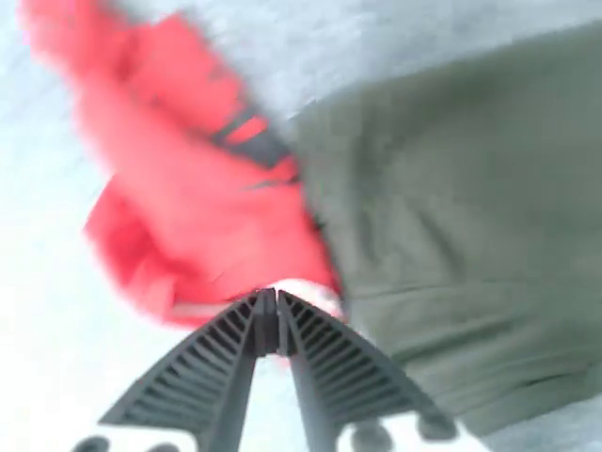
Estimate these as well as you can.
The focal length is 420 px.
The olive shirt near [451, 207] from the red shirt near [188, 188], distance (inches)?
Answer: 5.9 inches
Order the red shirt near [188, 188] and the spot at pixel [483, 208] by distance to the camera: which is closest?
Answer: The red shirt near [188, 188]
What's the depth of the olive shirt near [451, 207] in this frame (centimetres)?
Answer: 24.9 centimetres
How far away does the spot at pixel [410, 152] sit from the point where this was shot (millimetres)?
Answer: 250 millimetres
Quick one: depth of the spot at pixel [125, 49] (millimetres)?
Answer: 230 millimetres
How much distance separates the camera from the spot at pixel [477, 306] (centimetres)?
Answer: 25.3 centimetres
